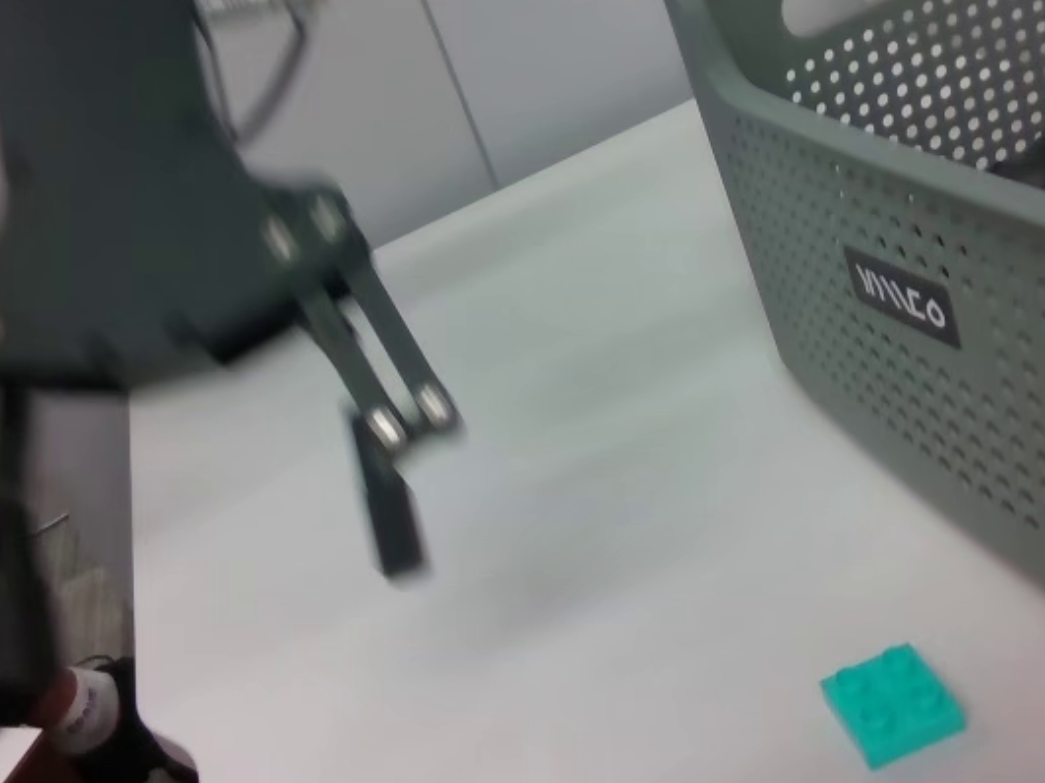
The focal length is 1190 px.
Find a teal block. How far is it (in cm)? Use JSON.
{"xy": [890, 705], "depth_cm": 36.6}
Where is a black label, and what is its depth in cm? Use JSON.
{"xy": [902, 294], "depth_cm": 37.0}
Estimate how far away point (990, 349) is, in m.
0.34
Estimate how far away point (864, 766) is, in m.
0.36
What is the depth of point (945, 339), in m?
0.36
